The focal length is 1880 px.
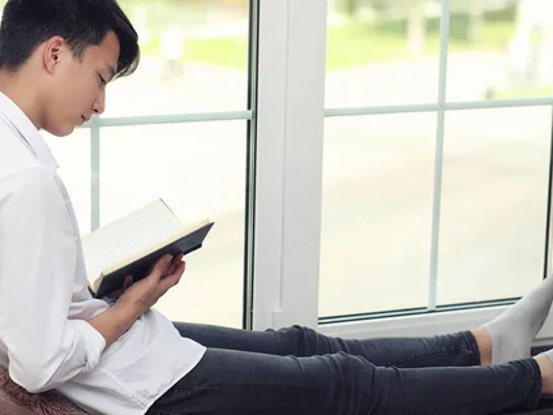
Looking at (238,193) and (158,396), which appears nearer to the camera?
(158,396)

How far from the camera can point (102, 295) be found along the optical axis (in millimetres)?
3410

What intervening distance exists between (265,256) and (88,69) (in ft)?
3.83

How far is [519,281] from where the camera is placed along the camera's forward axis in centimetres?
479

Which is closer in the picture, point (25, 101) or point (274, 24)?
point (25, 101)

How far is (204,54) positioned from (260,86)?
0.47ft

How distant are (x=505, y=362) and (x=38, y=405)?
4.31ft

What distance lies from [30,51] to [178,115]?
3.25ft

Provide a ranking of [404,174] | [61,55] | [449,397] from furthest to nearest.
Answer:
[404,174], [449,397], [61,55]

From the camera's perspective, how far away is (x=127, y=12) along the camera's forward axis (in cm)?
400

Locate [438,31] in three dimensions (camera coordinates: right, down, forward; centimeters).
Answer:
(38, -41, 440)

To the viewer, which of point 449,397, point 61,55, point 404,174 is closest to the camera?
point 61,55

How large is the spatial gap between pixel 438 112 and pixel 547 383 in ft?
2.50

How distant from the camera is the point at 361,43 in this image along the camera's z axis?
4341 mm

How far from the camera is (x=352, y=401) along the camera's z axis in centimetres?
370

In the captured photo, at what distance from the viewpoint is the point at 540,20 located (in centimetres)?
460

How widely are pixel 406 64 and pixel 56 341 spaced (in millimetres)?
1643

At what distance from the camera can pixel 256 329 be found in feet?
14.2

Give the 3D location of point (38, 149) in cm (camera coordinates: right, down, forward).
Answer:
(-40, -10, 316)

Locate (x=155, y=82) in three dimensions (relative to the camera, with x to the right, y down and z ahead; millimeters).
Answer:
(-261, -269, 4078)

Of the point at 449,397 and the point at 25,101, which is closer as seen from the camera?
the point at 25,101

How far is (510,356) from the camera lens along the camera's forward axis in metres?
4.21

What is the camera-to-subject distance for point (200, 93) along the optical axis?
13.6 ft
